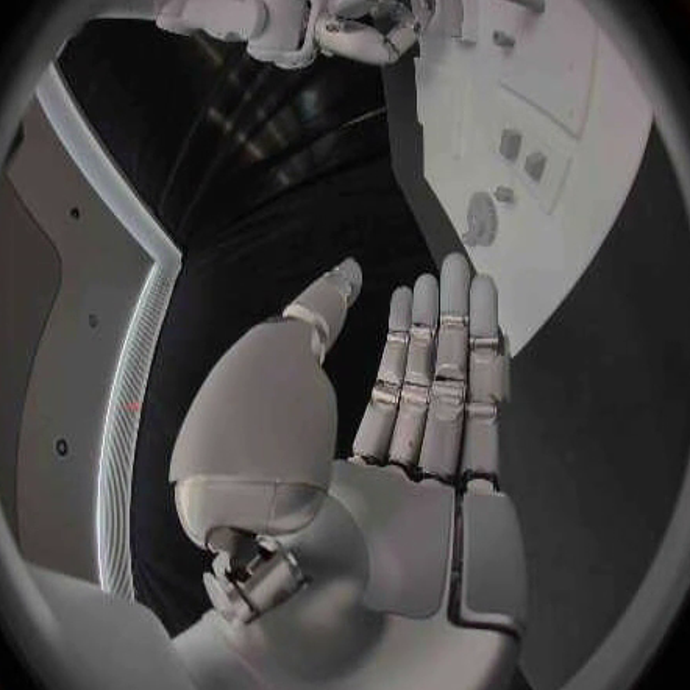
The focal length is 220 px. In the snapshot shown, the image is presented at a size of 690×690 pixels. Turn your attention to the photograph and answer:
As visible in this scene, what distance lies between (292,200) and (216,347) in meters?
0.826

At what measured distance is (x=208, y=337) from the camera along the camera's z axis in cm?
105.2

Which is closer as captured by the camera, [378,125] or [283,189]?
[378,125]

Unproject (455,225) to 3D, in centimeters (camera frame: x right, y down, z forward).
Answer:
(17.8, -15.4, 30.2)

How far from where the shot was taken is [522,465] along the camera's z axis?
0.720ft

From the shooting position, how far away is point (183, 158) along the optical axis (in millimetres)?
838

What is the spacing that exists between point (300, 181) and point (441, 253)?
1.109 meters

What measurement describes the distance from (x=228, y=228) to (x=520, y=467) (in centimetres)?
172.4

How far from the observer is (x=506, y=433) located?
263 mm

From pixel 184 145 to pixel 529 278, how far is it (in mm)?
1477

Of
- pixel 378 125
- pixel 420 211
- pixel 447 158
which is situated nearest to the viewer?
pixel 447 158

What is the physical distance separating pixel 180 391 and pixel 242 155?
1128mm

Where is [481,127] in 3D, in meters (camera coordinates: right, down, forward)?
(0.150, -0.189, 0.160)

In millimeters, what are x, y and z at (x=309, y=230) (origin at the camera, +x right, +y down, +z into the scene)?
(-185, -486, 1070)

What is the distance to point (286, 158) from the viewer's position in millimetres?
1022

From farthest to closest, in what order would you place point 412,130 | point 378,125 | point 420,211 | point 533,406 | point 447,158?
point 378,125 → point 420,211 → point 412,130 → point 447,158 → point 533,406

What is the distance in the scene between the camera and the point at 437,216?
14.44 inches

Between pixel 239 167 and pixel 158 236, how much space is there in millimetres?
807

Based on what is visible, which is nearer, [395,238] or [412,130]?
[412,130]

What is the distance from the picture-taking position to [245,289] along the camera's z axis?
1071 mm

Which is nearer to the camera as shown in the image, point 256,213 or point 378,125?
point 378,125

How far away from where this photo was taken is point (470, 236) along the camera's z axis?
23.5 centimetres

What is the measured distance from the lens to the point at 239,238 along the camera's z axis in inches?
48.57
